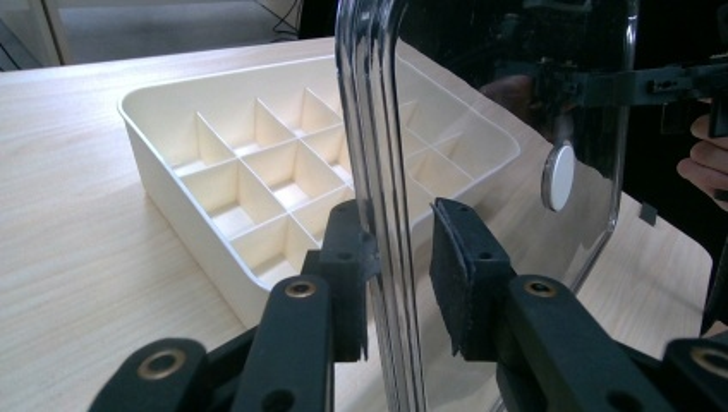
**Which is the more distant of the spot at pixel (124, 302) and the spot at pixel (342, 306)?
1) the spot at pixel (342, 306)
2) the spot at pixel (124, 302)**
2

**What's the depth of the spot at pixel (490, 112) in this frame?
1) 18.2 centimetres
2) 27.7 centimetres**
1

**For this image, determine the depth of the spot at pixel (275, 325).
1) 1.7 centimetres
2) 2.6 centimetres
3) 6.1 centimetres
4) 4.0 centimetres**
3

**Please give distance of the spot at pixel (124, 302) from the spot at pixel (289, 30).
1) 198.1 centimetres
2) 111.9 centimetres**
1

**What's the z-distance of the spot at pixel (289, 30) from the camera?
1) 193.9 centimetres
2) 124.0 centimetres
3) 303.3 centimetres**
1

**Report the depth value at the spot at pixel (558, 378).
1) 0.7 centimetres
2) 1.3 centimetres
3) 2.6 centimetres
4) 5.0 centimetres**
4

**Say the depth of the spot at pixel (521, 139).
1) 12.3 centimetres
2) 20.7 centimetres**
2

